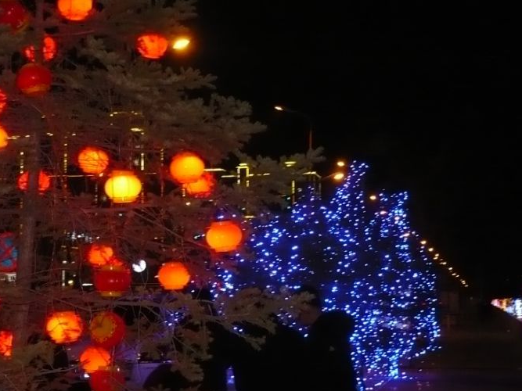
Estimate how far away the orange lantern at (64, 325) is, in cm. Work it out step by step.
Edges: (44, 327), (83, 327)
Actual size ≈ 18.3 cm
Apparent size = 83 - 44 = 39 px
Focal length ≈ 1110 px
Depth = focal length * actual size / apparent size = 1110 * 18.3 / 39 = 520.8 cm
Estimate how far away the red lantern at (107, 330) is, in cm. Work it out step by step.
Edges: (107, 310), (107, 349)
Actual size ≈ 17.9 cm
Apparent size = 349 - 310 = 39 px
Depth = focal length * actual size / apparent size = 1110 * 17.9 / 39 = 509.5 cm
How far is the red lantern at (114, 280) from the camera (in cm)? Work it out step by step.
Edges: (93, 278), (131, 278)
Actual size ≈ 17.7 cm
Apparent size = 131 - 93 = 38 px
Depth = focal length * actual size / apparent size = 1110 * 17.7 / 38 = 517.0 cm
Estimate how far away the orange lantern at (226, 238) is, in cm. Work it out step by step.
Edges: (204, 236), (244, 236)
Actual size ≈ 18.8 cm
Apparent size = 244 - 204 = 40 px
Depth = focal length * actual size / apparent size = 1110 * 18.8 / 40 = 521.7 cm
